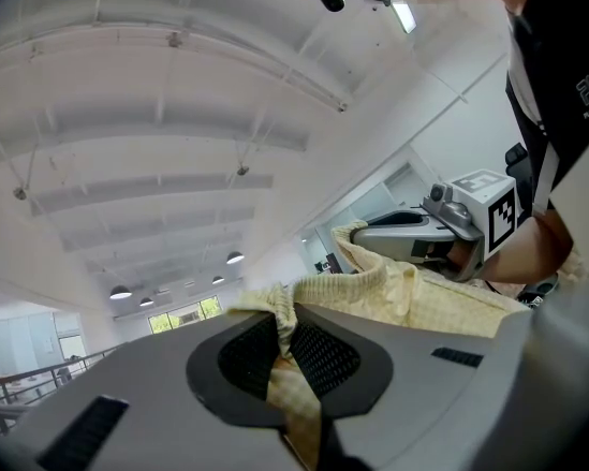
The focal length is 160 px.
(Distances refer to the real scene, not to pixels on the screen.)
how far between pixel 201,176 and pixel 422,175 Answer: 5.02 m
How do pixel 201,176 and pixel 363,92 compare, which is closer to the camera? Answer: pixel 363,92
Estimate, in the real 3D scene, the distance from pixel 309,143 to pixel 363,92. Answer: 1.53 m
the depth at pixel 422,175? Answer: 3.15 m
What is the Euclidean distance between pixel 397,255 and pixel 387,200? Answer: 4.97 m
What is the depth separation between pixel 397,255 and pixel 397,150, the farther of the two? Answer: 2.10 m
